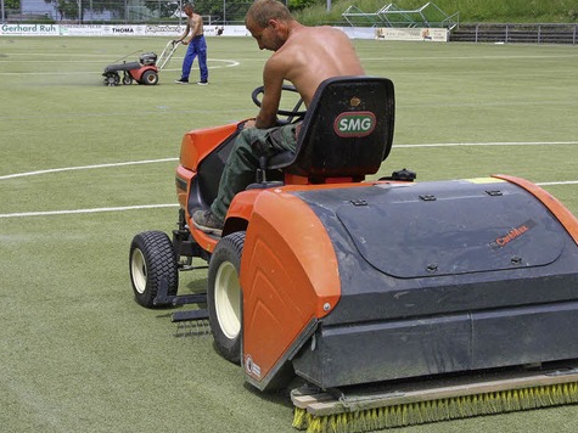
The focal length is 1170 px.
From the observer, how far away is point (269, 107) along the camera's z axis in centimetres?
619

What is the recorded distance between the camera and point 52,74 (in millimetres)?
28039

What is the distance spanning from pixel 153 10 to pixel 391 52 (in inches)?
1048

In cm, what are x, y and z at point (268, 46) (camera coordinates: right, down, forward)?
(-11, -93, 638)

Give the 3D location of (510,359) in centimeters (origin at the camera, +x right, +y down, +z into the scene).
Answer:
(96, 62, 508)

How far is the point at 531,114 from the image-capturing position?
1814 centimetres

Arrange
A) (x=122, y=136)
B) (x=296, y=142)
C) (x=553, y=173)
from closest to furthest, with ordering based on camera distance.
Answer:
1. (x=296, y=142)
2. (x=553, y=173)
3. (x=122, y=136)

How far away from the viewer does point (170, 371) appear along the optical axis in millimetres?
5710

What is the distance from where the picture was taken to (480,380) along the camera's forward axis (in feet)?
16.8

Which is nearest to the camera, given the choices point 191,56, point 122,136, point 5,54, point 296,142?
point 296,142

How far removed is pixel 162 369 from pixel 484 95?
1693 cm

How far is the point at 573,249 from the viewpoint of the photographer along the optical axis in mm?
5221

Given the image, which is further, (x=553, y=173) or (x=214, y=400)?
(x=553, y=173)

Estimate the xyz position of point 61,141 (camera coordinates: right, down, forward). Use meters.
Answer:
(-2.93, -0.96, 14.98)

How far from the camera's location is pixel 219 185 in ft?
21.6

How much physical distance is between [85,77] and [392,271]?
918 inches

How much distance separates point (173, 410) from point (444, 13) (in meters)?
58.4

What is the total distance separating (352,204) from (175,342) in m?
1.55

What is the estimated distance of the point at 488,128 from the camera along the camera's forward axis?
53.5ft

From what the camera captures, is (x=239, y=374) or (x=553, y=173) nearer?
(x=239, y=374)

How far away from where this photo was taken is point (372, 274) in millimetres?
4856

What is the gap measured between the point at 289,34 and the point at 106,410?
7.66ft

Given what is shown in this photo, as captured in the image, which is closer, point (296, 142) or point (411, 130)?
point (296, 142)
